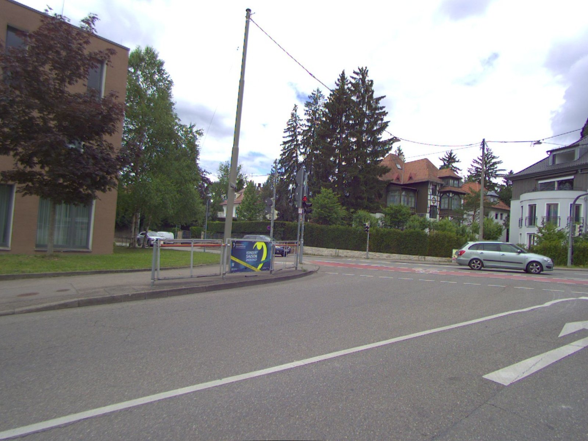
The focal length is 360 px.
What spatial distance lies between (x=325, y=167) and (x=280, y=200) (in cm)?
1850

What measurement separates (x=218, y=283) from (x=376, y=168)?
4201 cm

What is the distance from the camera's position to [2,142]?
434 inches

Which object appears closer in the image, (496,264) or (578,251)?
(496,264)

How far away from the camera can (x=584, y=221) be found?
1383 inches

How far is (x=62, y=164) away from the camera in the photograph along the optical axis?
35.6 ft

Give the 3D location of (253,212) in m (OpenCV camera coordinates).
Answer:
(-7.15, -1.25, 63.26)

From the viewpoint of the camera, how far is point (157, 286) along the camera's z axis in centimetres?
862

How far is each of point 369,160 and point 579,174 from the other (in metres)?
23.6

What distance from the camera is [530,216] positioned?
134 feet

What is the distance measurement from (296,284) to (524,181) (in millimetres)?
45377

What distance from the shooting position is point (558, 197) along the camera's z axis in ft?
127

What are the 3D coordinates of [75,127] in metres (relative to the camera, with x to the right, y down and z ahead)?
(-6.92, -2.84, 11.31)

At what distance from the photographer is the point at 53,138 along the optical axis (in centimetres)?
1002

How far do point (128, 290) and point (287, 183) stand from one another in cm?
5664

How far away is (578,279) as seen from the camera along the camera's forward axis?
43.1 feet

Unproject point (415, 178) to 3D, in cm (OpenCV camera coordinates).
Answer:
(1952, -659, 5897)

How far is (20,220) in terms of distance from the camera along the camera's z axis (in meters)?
15.0

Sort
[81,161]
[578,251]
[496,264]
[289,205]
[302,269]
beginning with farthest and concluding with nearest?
[289,205] > [578,251] > [496,264] > [302,269] > [81,161]

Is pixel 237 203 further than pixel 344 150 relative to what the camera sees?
Yes

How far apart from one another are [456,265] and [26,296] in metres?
18.3

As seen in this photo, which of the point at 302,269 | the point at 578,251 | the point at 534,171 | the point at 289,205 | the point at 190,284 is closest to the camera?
the point at 190,284

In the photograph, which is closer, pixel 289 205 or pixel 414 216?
pixel 414 216
